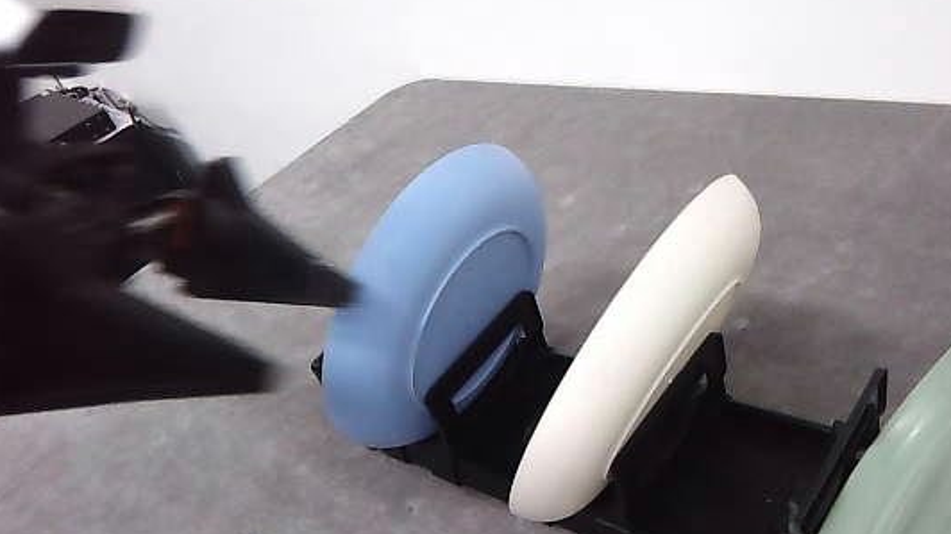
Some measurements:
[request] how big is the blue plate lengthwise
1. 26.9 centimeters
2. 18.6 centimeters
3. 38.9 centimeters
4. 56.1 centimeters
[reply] 2. 18.6 centimeters
